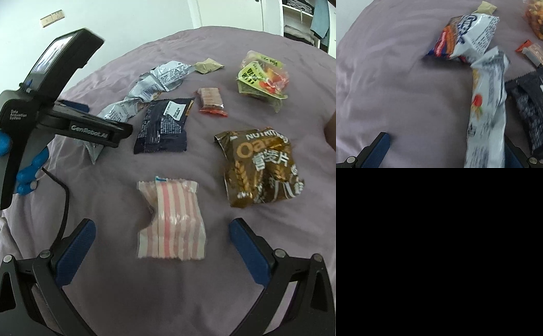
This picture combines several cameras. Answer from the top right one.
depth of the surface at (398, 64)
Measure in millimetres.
153
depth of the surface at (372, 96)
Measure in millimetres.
136
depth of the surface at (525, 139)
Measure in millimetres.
89
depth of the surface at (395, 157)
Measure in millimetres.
98
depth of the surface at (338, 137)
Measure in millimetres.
118
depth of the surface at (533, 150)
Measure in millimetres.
77
